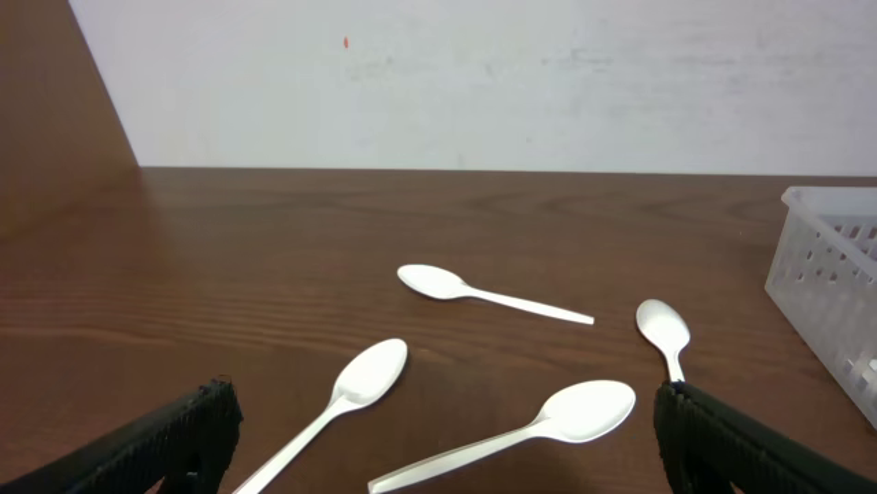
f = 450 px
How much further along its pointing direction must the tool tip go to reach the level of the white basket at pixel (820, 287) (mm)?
Roughly 190mm
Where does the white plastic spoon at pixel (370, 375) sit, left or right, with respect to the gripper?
Left
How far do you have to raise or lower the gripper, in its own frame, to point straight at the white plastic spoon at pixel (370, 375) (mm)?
Down 140mm
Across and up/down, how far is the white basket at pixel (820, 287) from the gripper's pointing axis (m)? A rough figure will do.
Right 0.26m, down 0.09m
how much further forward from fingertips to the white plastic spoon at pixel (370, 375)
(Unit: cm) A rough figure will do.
Roughly 16cm
